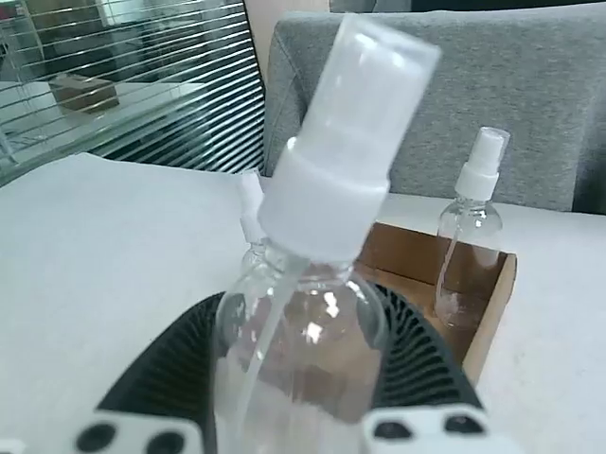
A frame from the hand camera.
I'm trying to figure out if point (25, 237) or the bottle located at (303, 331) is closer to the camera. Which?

bottle located at (303, 331)

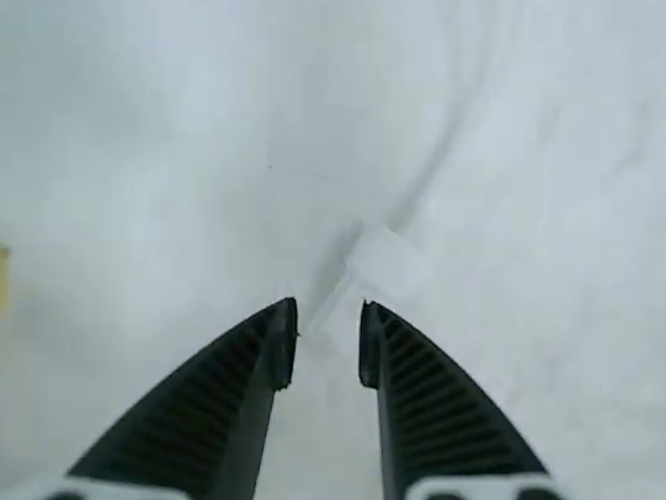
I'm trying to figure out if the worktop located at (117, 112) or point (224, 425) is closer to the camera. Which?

point (224, 425)

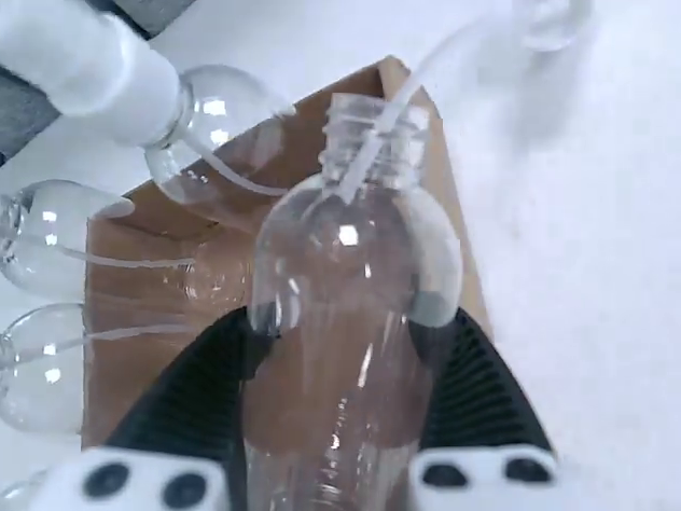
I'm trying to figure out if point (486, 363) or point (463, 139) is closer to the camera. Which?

point (486, 363)

